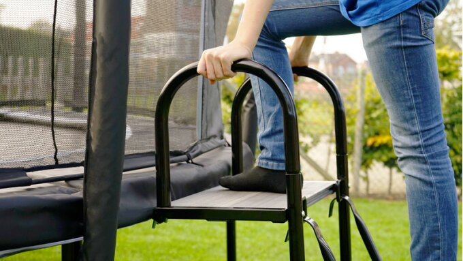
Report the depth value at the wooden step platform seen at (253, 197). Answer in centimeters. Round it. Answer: That's 286 cm.
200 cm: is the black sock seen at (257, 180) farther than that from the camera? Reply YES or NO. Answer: YES
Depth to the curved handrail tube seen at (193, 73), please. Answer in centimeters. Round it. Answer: That's 268 cm.
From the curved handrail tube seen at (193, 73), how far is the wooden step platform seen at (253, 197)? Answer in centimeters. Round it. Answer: I'd say 49 cm.
